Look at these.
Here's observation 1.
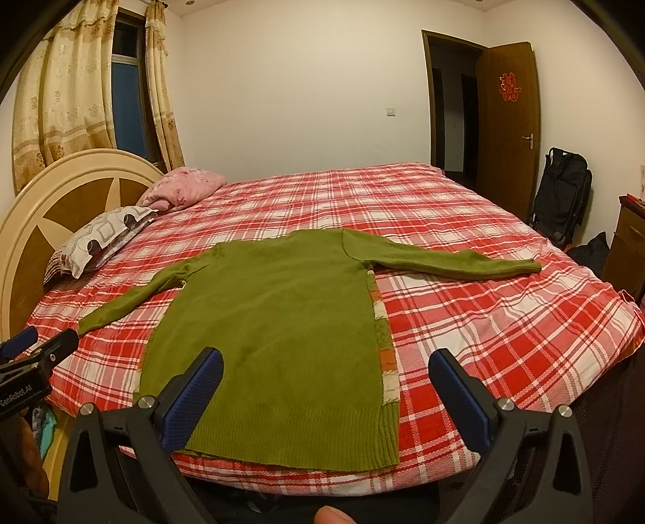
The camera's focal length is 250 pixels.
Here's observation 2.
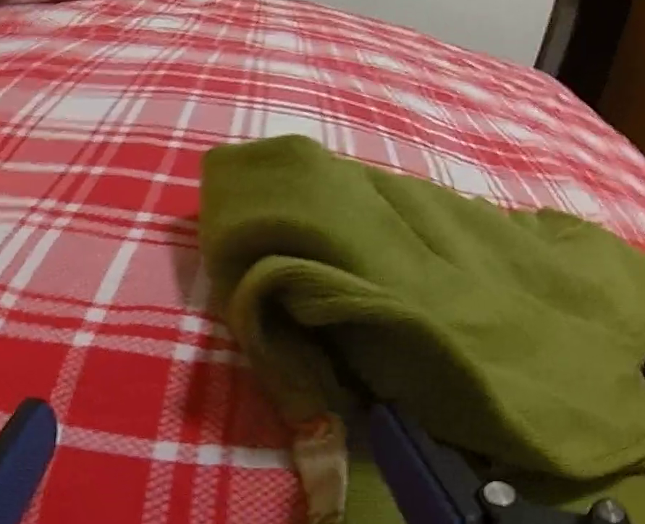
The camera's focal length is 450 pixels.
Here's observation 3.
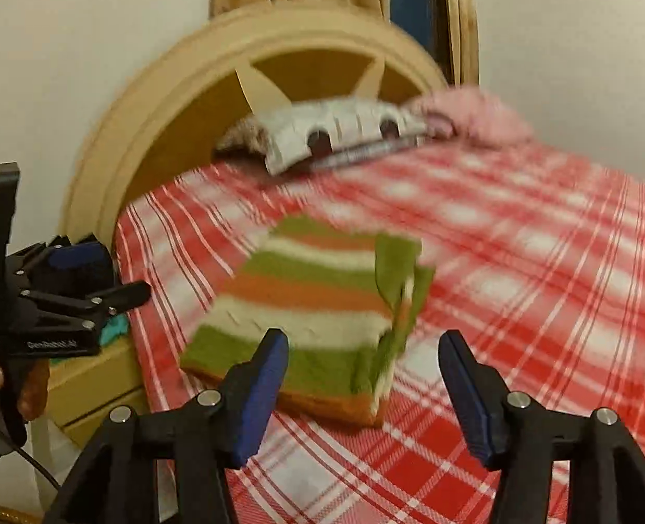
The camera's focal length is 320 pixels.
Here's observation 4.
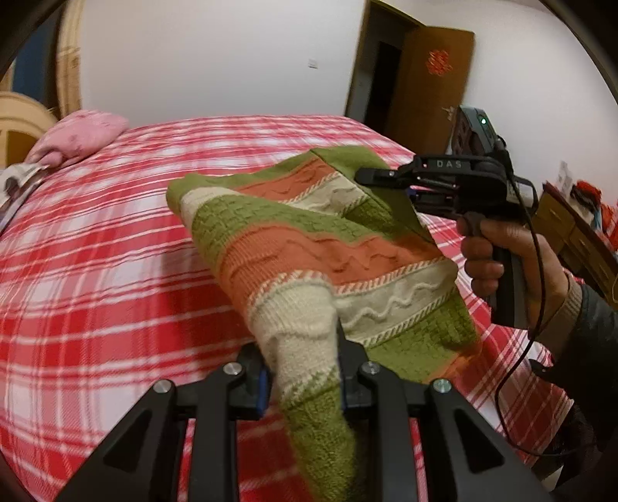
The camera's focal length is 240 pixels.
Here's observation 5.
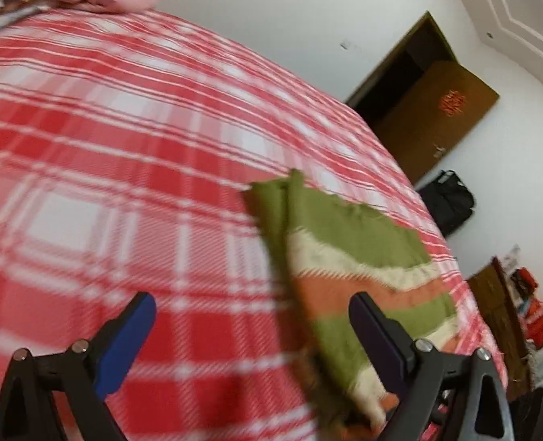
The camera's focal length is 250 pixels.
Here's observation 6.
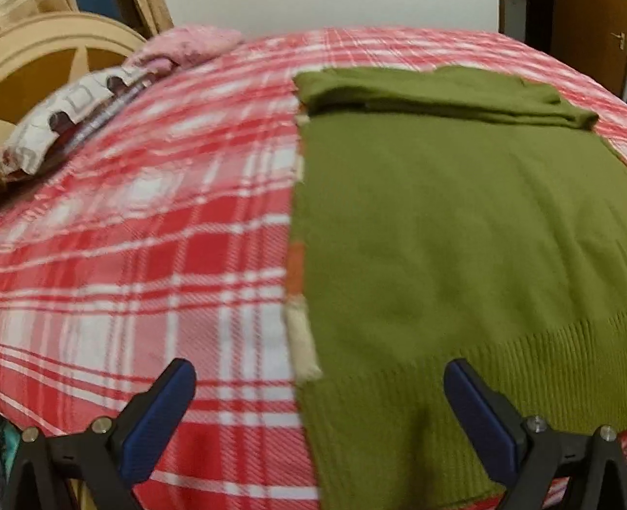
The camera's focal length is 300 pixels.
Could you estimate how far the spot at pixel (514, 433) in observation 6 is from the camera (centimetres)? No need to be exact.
6 centimeters
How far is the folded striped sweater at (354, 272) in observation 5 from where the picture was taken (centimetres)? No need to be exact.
21 centimeters
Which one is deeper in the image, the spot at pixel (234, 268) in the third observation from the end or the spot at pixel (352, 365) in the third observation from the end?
the spot at pixel (234, 268) in the third observation from the end
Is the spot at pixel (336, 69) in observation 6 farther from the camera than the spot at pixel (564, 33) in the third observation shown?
no
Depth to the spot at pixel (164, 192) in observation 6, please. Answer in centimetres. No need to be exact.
25 centimeters
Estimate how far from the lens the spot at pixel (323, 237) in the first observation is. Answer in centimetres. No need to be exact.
61 centimeters
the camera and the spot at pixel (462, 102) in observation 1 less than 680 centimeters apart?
yes
